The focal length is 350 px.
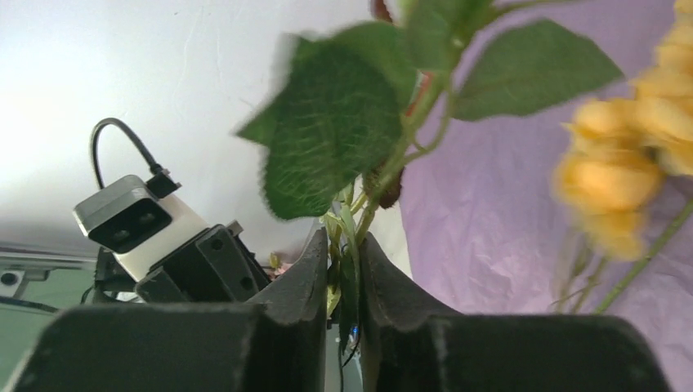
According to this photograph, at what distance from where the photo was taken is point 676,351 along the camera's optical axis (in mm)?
221

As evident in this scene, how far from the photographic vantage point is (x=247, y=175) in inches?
28.42

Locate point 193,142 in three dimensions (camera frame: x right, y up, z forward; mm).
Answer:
(-290, 100, 652)

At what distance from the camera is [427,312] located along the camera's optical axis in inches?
2.74

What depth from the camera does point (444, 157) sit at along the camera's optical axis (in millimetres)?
436

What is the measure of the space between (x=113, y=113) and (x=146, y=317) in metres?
0.686

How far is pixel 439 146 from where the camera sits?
0.448 metres

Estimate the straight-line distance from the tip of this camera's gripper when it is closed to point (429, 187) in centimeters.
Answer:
31.7

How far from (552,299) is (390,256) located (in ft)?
0.868

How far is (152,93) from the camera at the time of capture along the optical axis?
1.913ft

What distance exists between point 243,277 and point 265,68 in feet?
1.518

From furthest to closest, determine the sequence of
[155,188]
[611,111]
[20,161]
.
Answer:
[20,161] → [155,188] → [611,111]

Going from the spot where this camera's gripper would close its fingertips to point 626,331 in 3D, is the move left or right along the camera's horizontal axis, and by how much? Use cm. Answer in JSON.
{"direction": "right", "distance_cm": 2.7}

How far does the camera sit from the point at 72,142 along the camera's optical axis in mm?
594

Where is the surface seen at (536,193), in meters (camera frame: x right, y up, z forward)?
(0.172, 0.002, 0.323)

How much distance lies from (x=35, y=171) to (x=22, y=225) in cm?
13.6

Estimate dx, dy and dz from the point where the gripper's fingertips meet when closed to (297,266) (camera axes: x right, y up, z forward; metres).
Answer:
(-0.014, -0.003, -0.048)

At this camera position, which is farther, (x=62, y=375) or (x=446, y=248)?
(x=446, y=248)

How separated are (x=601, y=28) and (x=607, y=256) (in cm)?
19.2

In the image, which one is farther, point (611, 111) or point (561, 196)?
point (561, 196)

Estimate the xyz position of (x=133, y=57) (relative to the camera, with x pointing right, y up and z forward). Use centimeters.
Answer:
(-33.7, 21.7, 54.5)

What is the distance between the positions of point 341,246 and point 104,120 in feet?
2.048

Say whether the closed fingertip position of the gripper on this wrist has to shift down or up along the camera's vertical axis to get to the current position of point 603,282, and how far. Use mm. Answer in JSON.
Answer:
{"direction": "down", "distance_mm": 49}

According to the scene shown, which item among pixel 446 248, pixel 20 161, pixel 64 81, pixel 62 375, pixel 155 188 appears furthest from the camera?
pixel 20 161

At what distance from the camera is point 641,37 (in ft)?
0.874

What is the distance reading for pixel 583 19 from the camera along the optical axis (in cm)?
31.0

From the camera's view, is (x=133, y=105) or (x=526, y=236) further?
(x=133, y=105)
